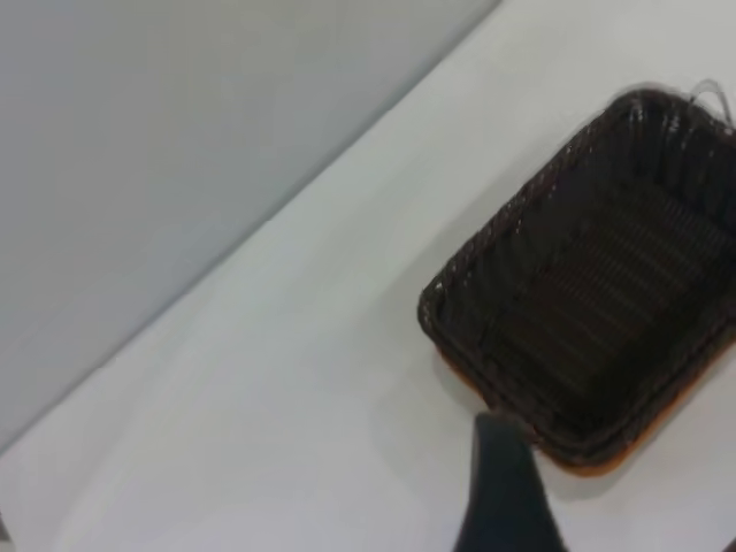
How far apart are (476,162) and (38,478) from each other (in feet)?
2.004

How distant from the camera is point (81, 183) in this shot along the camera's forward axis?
2.114 feet

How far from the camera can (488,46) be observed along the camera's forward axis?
2.905ft

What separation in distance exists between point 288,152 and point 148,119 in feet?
0.614

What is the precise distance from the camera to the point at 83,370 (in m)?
0.814

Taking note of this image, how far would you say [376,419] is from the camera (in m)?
0.724

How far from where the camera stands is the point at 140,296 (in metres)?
0.795

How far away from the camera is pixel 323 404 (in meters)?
0.745

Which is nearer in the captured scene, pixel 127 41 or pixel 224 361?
pixel 127 41

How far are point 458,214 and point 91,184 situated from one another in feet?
1.259

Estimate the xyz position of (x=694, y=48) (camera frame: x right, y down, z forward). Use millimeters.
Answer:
(362, -269, 809)

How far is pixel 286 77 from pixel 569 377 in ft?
1.351

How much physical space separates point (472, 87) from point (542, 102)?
89 millimetres

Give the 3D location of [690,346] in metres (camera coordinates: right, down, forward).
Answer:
(0.251, 0.050, 0.566)

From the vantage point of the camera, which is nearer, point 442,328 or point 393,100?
point 442,328

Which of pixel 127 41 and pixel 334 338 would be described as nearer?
pixel 127 41

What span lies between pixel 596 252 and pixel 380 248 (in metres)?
0.236

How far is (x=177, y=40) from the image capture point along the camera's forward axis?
0.614m

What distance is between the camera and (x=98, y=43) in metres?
0.567

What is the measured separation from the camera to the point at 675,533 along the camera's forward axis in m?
0.615

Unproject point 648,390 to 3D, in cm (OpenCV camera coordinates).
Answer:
(21.3, 8.3, 55.6)
